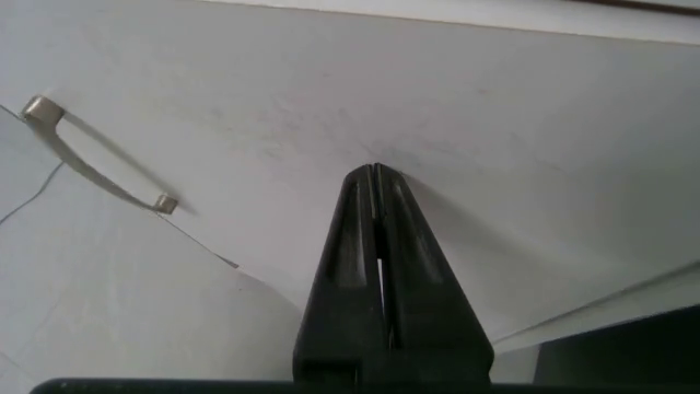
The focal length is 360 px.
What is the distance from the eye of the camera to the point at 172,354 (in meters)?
0.817

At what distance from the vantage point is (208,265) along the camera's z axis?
0.905 m

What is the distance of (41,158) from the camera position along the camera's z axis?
1.154 meters

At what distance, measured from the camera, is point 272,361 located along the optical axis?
0.784 metres

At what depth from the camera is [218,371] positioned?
79.2 cm
